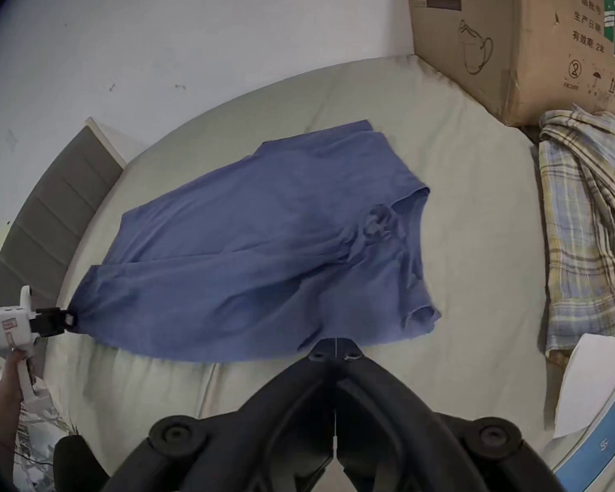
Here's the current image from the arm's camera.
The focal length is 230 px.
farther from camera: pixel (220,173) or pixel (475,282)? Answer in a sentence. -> For pixel (220,173) versus pixel (475,282), the deeper object is pixel (220,173).
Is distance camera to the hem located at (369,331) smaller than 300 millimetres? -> Yes.
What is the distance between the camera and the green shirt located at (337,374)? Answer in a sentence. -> The camera can't see the green shirt from here.
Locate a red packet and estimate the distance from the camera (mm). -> This image doesn't seem to have a red packet in it.
